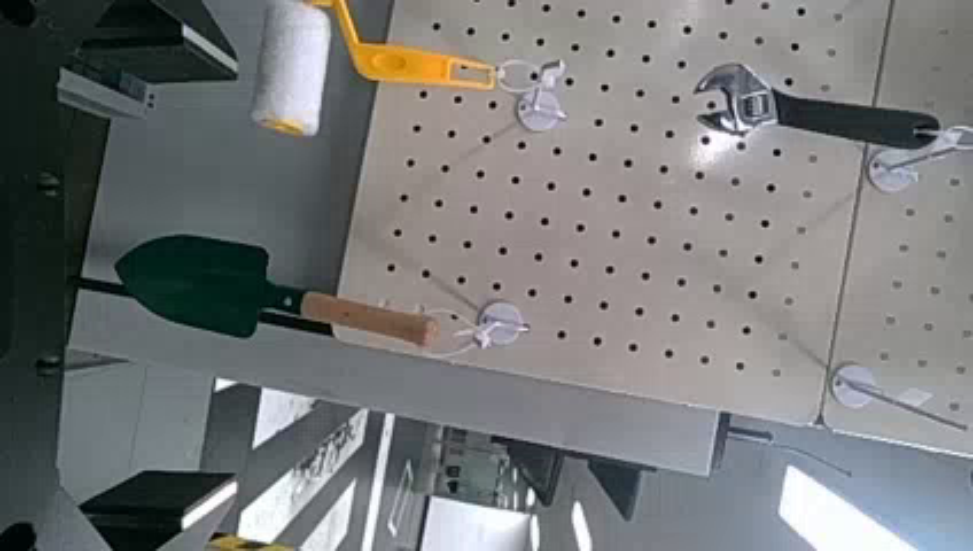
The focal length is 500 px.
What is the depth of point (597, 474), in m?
2.109
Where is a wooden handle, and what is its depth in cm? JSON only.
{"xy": [414, 327], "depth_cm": 31.3}
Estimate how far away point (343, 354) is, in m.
0.439
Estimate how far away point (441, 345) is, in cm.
40.1
